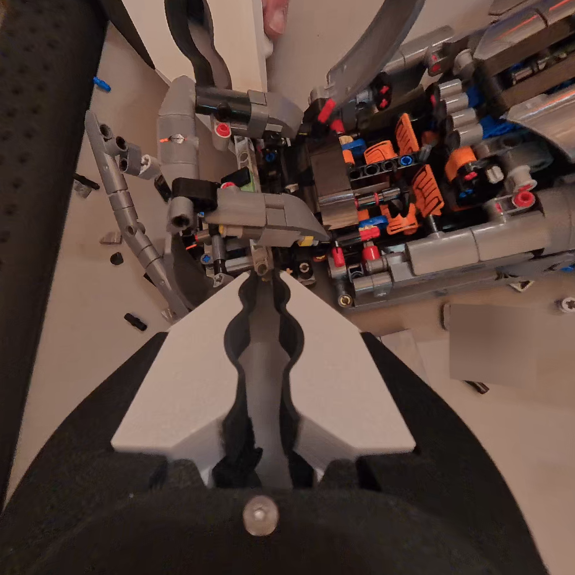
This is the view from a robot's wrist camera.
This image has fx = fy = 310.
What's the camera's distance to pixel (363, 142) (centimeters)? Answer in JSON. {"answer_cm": 17.1}
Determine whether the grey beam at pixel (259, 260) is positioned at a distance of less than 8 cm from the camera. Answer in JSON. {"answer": false}
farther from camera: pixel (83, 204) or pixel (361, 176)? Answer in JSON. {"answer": "pixel (83, 204)"}
